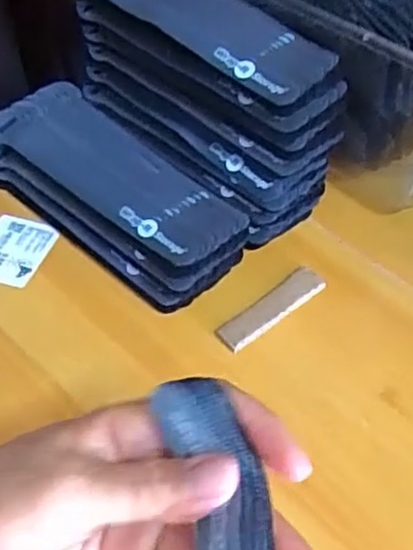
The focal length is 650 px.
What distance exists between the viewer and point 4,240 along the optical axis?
48.7cm

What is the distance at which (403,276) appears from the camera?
0.47m

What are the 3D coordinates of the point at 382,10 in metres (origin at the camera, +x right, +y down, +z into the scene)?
(0.121, -0.183, 0.445)

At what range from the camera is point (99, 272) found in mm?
459

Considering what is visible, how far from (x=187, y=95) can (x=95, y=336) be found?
0.594 feet

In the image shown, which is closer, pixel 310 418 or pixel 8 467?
pixel 8 467

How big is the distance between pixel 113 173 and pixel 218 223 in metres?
0.08

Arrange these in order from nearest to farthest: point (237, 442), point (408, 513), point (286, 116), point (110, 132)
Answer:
point (237, 442)
point (408, 513)
point (286, 116)
point (110, 132)

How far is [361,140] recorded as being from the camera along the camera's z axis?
1.679 ft

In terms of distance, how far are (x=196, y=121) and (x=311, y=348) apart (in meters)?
0.18

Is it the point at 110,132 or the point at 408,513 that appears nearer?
the point at 408,513

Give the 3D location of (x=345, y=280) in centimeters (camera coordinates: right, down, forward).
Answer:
(10.0, 0.4, 46.5)

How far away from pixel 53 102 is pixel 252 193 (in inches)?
6.81

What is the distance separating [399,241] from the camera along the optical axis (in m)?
0.49

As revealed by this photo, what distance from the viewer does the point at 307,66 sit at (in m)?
0.42

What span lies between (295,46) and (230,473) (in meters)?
0.33

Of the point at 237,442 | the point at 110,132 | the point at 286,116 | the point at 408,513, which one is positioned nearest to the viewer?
the point at 237,442

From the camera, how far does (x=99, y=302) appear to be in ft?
1.44

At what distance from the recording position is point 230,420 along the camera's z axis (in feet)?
0.73

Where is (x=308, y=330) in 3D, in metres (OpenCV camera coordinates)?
(0.067, 0.036, 0.426)

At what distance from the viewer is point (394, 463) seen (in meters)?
0.38

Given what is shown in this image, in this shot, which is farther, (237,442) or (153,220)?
(153,220)

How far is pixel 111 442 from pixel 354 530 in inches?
6.89
